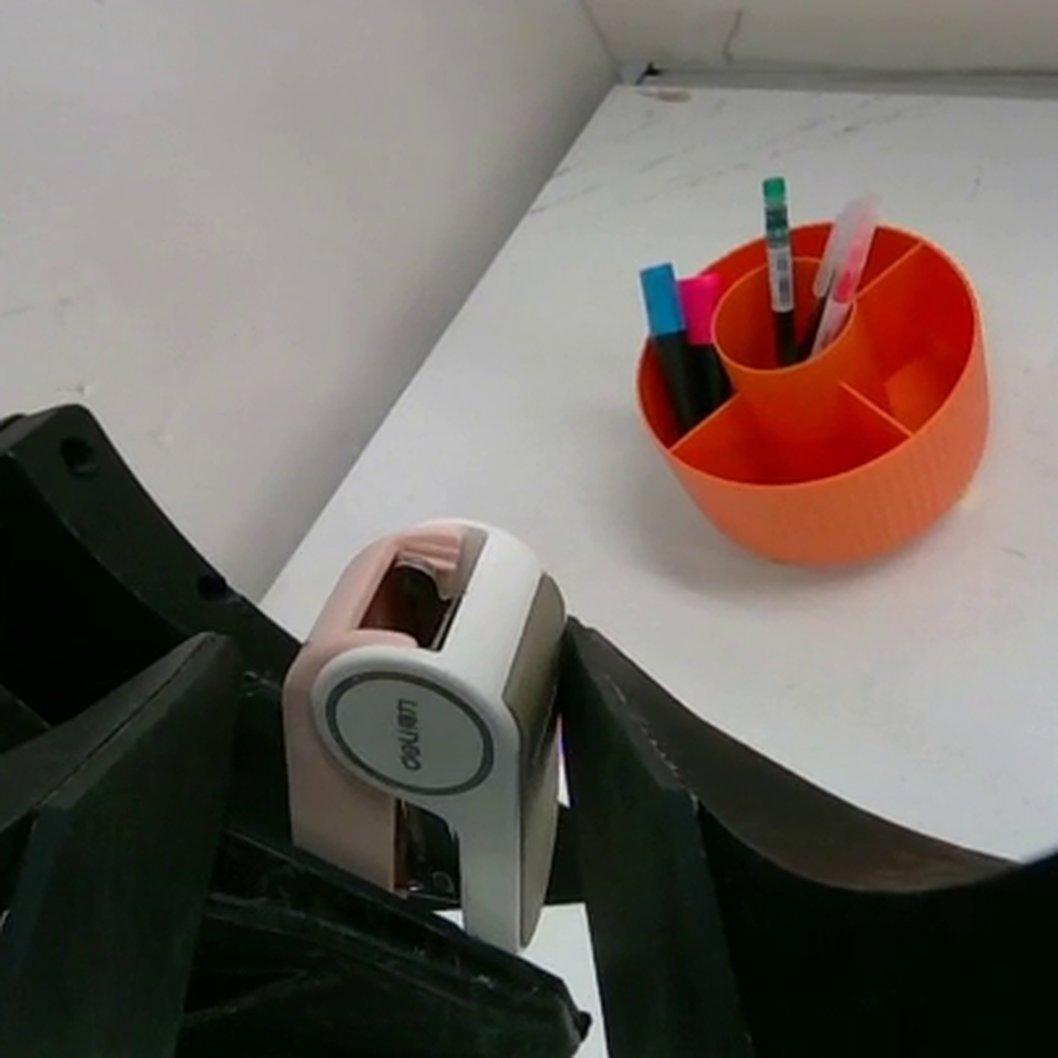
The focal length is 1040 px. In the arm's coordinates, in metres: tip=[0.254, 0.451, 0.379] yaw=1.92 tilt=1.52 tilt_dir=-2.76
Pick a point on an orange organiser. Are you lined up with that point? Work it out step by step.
Orange organiser: at (836, 497)
Going straight down, the gripper lands at: (877, 1042)
Error right in the picture ≈ 0.046 m (measured parallel to the ground, though from here the point appears left of the landing spot)
Error up in the picture ≈ 0.191 m
Picture right, in the arm's axes = (cos(yaw), sin(yaw)) = (cos(1.92), sin(1.92)) = (-0.342, 0.940)
Picture up, in the arm's axes = (-sin(yaw), cos(yaw)) = (-0.940, -0.342)
Move = error right · picture right + error up · picture up = 0.046 · (-0.342, 0.940) + 0.191 · (-0.940, -0.342) = (-0.195, -0.022) m
Target = tip + move = (0.254, 0.451) + (-0.195, -0.022) = (0.059, 0.429) m
Distance to move = √((-0.195)² + (-0.022)²) = 0.196 m
Lined up (within 0.02 m)? 0.196 ≥ 0.02, so no
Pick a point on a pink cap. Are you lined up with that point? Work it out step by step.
Pink cap: at (702, 290)
Going straight down, the gripper lands at: (877, 1042)
Error right in the picture ≈ 0.018 m (measured parallel to the ground, though from here the point appears left of the landing spot)
Error up in the picture ≈ 0.305 m
Picture right, in the arm's axes = (cos(yaw), sin(yaw)) = (cos(1.92), sin(1.92)) = (-0.342, 0.940)
Picture up, in the arm's axes = (-sin(yaw), cos(yaw)) = (-0.940, -0.342)
Move = error right · picture right + error up · picture up = 0.018 · (-0.342, 0.940) + 0.305 · (-0.940, -0.342) = (-0.293, -0.087) m
Target = tip + move = (0.254, 0.451) + (-0.293, -0.087) = (-0.039, 0.364) m
Distance to move = √((-0.293)² + (-0.087)²) = 0.306 m
Lined up (within 0.02 m)? 0.306 ≥ 0.02, so no
